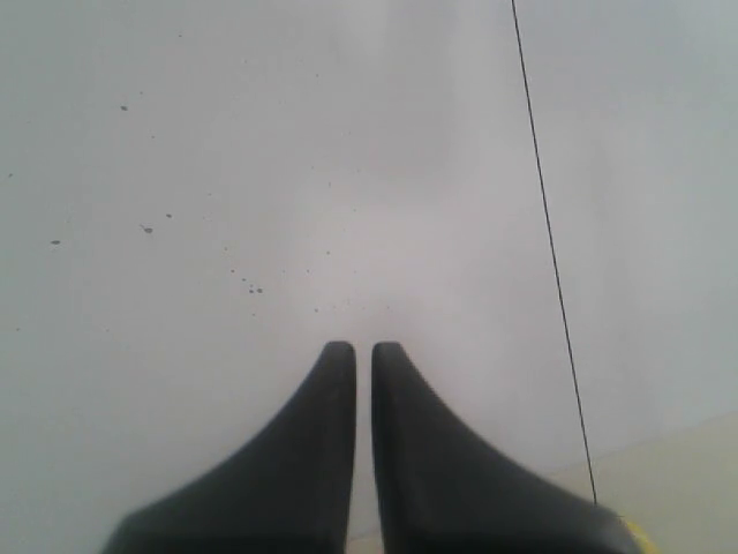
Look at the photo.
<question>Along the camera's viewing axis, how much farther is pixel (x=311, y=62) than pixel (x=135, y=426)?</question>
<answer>9.2 centimetres</answer>
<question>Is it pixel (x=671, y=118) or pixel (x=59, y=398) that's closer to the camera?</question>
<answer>pixel (x=59, y=398)</answer>
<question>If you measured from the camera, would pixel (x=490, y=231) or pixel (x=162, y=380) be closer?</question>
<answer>pixel (x=162, y=380)</answer>
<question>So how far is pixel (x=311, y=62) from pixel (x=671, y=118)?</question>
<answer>50.9 centimetres</answer>
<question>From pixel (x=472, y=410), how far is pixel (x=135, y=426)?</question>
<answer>38.8 centimetres</answer>
